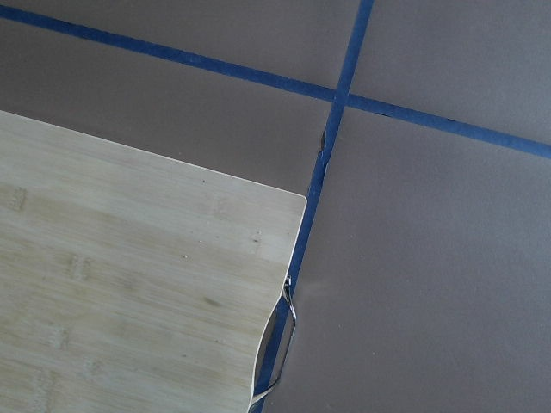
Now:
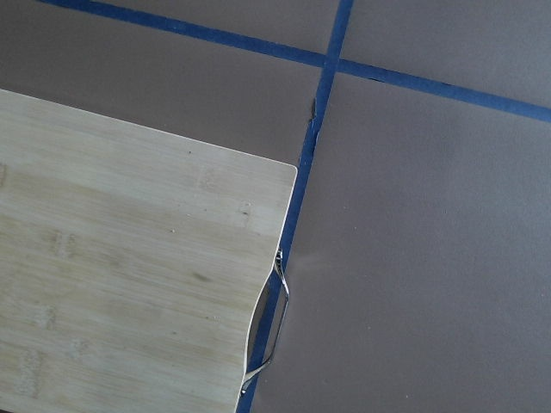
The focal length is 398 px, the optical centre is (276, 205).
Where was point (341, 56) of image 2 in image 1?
[350, 91]
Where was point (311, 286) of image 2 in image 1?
[317, 312]
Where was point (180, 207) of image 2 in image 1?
[193, 234]
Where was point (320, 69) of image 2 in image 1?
[330, 103]
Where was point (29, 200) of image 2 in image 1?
[47, 224]
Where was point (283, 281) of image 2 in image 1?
[291, 307]
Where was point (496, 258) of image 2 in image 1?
[497, 288]
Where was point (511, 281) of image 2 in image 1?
[512, 311]
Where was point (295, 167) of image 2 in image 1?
[305, 197]
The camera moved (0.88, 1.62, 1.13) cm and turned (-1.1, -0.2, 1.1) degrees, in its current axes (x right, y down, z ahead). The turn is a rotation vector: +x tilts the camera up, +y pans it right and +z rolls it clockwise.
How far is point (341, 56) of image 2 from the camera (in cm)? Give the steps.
Match in image 1: (350, 91)
Lens distortion: small
With the camera's turn undone = (350, 91) rotated by (1.1, 0.2, -1.1) degrees = (350, 81)
Parallax in y = 81 - 56 = 25 px
Pixels from centre = 81 - 205 = -124 px
Depth = (focal length * move down - pixels from centre * move ahead) / parallax = (398 * 1.62 - (-124) * 1.13) / 25 = (644.76 - (-140.12)) / 25 = 784.88 / 25 = 31.4 cm
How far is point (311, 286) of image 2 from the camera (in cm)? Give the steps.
Match in image 1: (317, 312)
Lens distortion: small
With the camera's turn undone = (317, 312) rotated by (1.1, 0.2, -1.1) degrees = (320, 303)
Parallax in y = 303 - 286 = 17 px
Pixels from centre = 303 - 205 = 98 px
Depth = (focal length * move down - pixels from centre * move ahead) / parallax = (398 * 1.62 - 98 * 1.13) / 17 = (644.76 - 110.74) / 17 = 534.02 / 17 = 31.4 cm
